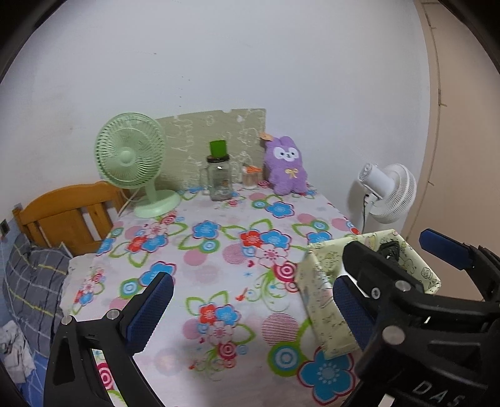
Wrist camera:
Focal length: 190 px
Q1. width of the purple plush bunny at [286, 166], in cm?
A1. 11.8 cm

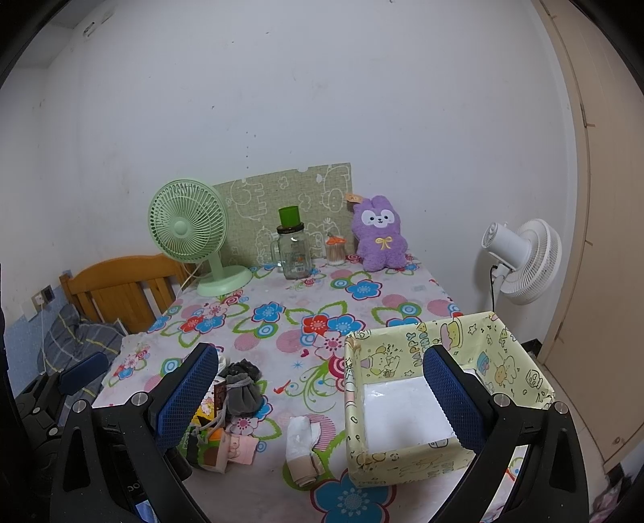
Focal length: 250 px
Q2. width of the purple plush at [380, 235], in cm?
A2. 12.7 cm

